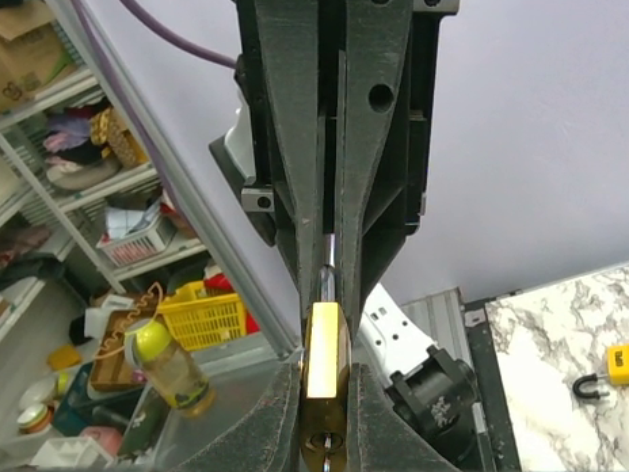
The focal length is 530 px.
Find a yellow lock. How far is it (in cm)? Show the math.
Pixel: (622, 357)
Edge pixels: (622, 345), (626, 384)
Size in the image = sqrt((626 - 622)^2 + (384 - 345)^2) = 39 px
Real size ≈ 4.5 cm
Distance = focal length * real size / size in the image = 530 * 4.5 / 39 = 61.2 cm
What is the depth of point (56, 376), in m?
2.388
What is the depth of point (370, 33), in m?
0.168
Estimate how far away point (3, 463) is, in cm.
224.0
